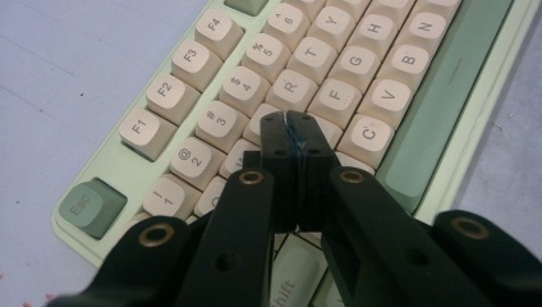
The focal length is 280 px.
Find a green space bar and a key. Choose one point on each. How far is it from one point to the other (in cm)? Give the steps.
Green space bar: pixel (407, 168), depth ≈ 10.3 cm
Key: pixel (146, 131), depth ≈ 11.5 cm
Offset across the image ≈ 10.3 cm
Depth offset = 11.5 - 10.3 = 1.2 cm
Distance = √(offset across the image² + depth offset²) = √(10.3² + 1.2²) = 10.4 cm
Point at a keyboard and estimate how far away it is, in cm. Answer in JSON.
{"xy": [390, 67], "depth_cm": 11.6}
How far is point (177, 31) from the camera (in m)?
0.180
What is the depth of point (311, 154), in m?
0.082
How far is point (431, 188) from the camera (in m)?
0.105
